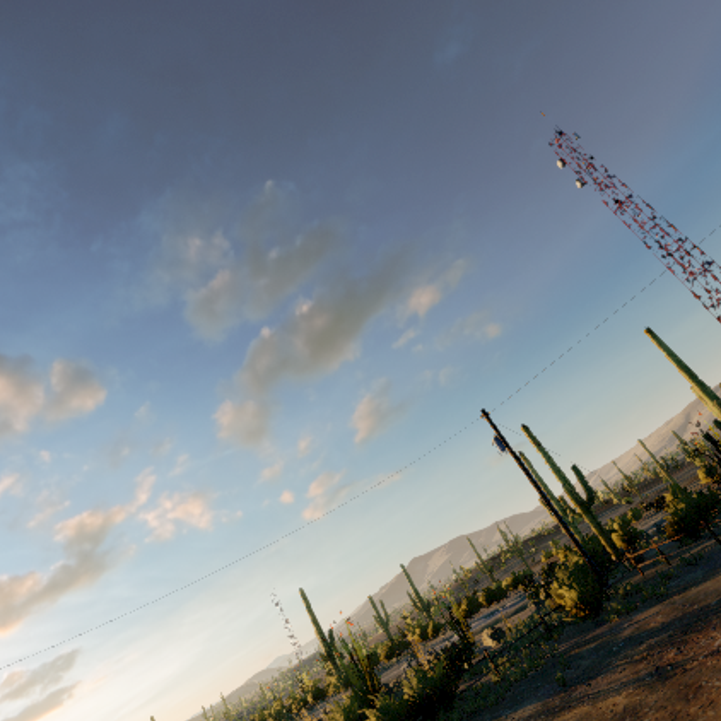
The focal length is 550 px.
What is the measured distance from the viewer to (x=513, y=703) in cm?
1495

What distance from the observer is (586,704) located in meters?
11.6

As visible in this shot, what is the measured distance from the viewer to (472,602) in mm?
58936

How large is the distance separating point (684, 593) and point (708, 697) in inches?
348

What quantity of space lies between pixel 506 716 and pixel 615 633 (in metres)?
4.41

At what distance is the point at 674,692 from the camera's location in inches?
374

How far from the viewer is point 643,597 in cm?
1803

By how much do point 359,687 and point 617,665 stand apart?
1970cm

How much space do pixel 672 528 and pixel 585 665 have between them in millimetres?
12823

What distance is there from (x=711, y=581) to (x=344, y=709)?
1570 centimetres

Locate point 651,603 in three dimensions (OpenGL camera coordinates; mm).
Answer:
(8916, -7446, -17238)

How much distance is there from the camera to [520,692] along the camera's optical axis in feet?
50.8

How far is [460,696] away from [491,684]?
1.34m

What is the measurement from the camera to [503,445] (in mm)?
25065

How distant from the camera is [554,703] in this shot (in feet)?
42.3

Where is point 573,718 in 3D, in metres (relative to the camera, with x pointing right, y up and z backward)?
(4.19, -7.07, -11.16)

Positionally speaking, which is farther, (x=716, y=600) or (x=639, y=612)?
(x=639, y=612)

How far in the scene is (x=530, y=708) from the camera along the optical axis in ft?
44.5

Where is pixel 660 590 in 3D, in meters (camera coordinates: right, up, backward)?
(9.78, -7.48, -18.35)
